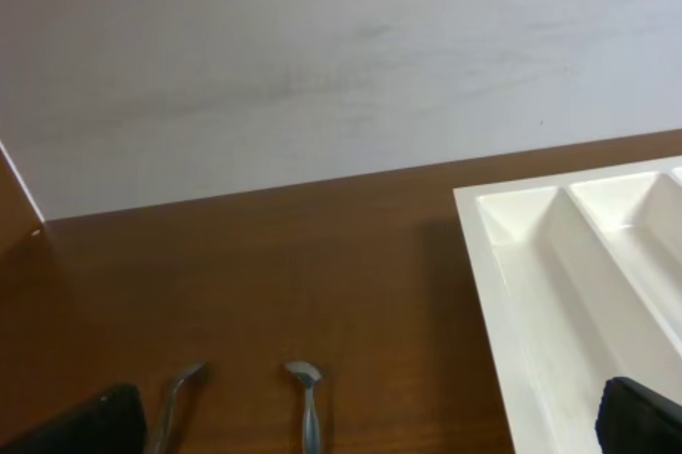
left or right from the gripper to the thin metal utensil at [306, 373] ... Left
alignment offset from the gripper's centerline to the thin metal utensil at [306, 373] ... 47 millimetres to the left; 159 millimetres down
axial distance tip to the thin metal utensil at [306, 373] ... 185 millimetres
